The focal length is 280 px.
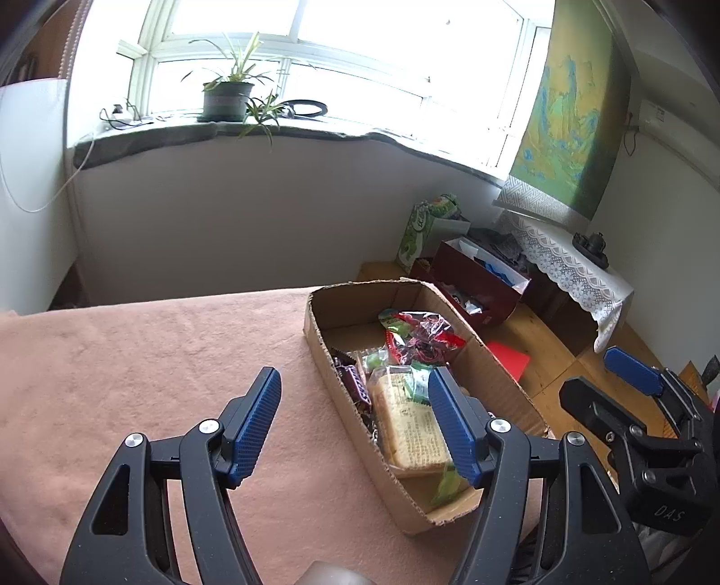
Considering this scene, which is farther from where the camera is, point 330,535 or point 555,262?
point 555,262

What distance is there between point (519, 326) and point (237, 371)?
99.4 centimetres

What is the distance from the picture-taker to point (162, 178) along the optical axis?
51.7 cm

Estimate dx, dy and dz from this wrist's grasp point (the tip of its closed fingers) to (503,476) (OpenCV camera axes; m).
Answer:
(0.038, 0.010, -0.078)

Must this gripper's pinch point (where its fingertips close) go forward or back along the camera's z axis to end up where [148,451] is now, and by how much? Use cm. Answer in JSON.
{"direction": "back", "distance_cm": 7.4}

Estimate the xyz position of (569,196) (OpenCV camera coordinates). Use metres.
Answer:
(1.297, -0.621, 1.213)

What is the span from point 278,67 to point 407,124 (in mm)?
860

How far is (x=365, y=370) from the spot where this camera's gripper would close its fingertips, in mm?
154

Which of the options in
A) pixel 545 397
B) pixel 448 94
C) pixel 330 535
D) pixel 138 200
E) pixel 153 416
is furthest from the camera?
pixel 448 94

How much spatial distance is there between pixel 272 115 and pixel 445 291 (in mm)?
668

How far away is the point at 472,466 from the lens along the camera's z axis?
64mm

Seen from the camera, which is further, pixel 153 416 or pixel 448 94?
pixel 448 94

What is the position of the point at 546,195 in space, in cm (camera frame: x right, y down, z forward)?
(100.2, -54.4, 111.4)

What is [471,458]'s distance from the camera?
66 millimetres

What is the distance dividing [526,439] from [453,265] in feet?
2.667

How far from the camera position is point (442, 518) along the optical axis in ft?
0.518

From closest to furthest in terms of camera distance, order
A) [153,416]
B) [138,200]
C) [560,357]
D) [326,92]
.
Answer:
[153,416] → [138,200] → [560,357] → [326,92]

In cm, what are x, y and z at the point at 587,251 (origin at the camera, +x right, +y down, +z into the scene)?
(107.1, -21.8, 92.3)

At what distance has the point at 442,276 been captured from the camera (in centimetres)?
87.1

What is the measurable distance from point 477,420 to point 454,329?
25.6cm

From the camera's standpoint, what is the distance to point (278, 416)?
0.786ft

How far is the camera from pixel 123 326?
0.836ft

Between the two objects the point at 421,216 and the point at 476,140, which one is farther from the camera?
the point at 476,140

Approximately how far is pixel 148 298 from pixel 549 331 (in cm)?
148.6

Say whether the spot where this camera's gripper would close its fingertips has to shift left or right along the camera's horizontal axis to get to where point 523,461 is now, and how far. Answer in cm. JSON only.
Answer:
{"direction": "right", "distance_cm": 4.6}

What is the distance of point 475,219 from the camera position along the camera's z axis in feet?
3.561

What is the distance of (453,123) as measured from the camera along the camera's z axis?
1529 millimetres
